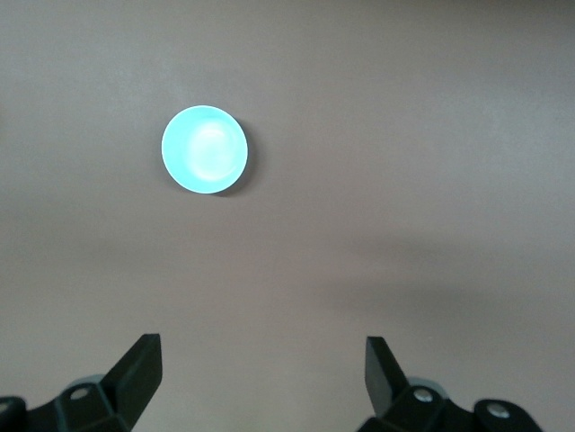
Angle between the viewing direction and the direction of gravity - 11°
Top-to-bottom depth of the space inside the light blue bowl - 0.027 meters
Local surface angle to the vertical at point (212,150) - 89°
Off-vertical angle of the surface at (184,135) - 52°
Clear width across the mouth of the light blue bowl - 0.113 meters
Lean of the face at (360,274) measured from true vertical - 90°
